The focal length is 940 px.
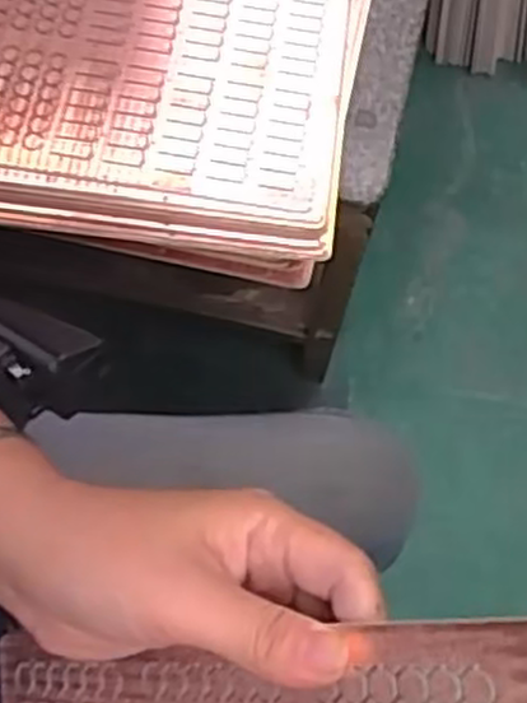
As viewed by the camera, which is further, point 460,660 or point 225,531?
point 225,531

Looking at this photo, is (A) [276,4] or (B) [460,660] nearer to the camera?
(B) [460,660]

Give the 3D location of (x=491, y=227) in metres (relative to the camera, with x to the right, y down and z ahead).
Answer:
(0.292, -0.159, 1.171)

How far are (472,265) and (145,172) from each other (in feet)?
2.282

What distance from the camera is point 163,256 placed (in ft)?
1.974

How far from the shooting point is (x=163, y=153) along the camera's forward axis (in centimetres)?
54.2

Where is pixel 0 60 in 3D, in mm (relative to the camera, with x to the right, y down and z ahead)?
(-157, -174, 553)

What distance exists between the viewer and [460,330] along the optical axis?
1.129 metres

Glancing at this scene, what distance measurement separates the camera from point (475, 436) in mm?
1126

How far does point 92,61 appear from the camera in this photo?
1.820 feet

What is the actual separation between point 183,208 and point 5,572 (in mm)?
259

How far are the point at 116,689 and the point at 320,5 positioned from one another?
0.403 m

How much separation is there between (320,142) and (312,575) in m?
0.305

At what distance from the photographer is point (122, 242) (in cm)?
57.6

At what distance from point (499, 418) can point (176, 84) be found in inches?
27.41

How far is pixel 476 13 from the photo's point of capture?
1.141 m

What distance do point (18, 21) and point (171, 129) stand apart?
4.71 inches

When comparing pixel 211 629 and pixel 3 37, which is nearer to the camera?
pixel 211 629

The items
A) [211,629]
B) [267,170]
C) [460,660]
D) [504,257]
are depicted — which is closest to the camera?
[460,660]

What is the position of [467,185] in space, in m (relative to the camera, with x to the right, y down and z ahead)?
(0.266, -0.216, 1.187)

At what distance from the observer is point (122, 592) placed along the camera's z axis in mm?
309

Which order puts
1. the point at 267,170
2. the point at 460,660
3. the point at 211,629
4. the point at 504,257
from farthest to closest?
the point at 504,257
the point at 267,170
the point at 211,629
the point at 460,660

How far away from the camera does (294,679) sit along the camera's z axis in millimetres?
301
